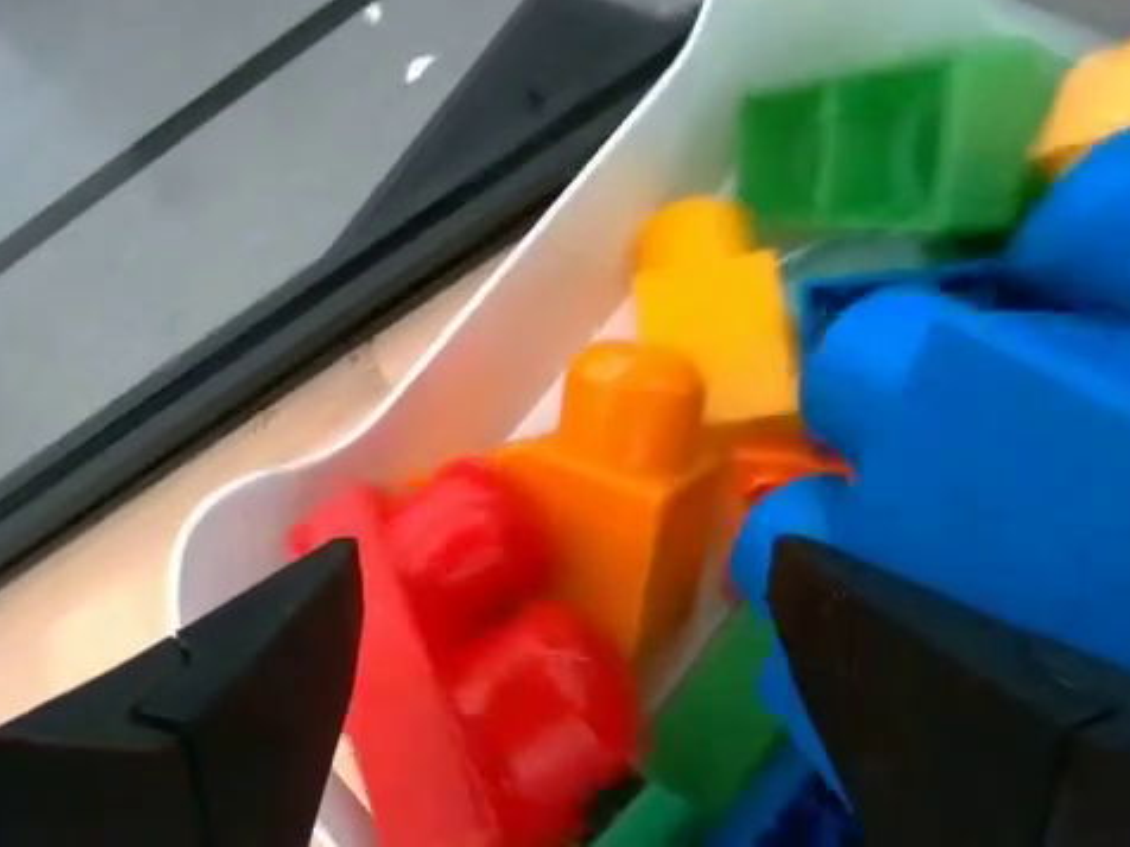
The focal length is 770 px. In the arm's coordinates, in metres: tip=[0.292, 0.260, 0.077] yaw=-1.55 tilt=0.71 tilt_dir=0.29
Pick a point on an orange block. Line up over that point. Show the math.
Orange block: pixel (639, 478)
Where the gripper would land: (584, 585)
Offset right in the picture ≈ 0.011 m
Offset up in the picture ≈ 0.017 m
Picture right, in the arm's axes = (cos(yaw), sin(yaw)) = (cos(-1.55), sin(-1.55)) = (0.021, -1.000)
Picture up, in the arm's axes = (-sin(yaw), cos(yaw)) = (1.000, 0.021)
Move = offset right · picture right + offset up · picture up = 0.011 · (0.021, -1.000) + 0.017 · (1.000, 0.021) = (0.017, -0.011) m
Target = tip + move = (0.292, 0.260) + (0.017, -0.011) = (0.309, 0.249) m
Length of the move = √(0.017² + (-0.011)²) = 0.02025 m
Lined up already (within 0.02 m)? 0.02025 ≥ 0.02, so no
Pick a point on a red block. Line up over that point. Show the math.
Red block: pixel (485, 620)
Where the gripper would land: (584, 585)
Offset right in the picture ≈ -0.016 m
Offset up in the picture ≈ -0.006 m
Picture right, in the arm's axes = (cos(yaw), sin(yaw)) = (cos(-1.55), sin(-1.55)) = (0.021, -1.000)
Picture up, in the arm's axes = (-sin(yaw), cos(yaw)) = (1.000, 0.021)
Move = offset right · picture right + offset up · picture up = -0.016 · (0.021, -1.000) + (-0.006) · (1.000, 0.021) = (-0.006, 0.016) m
Target = tip + move = (0.292, 0.260) + (-0.006, 0.016) = (0.286, 0.276) m
Length of the move = √((-0.006)² + 0.016²) = 0.017 m
Lined up already (within 0.02 m)? 0.017 < 0.02, so yes
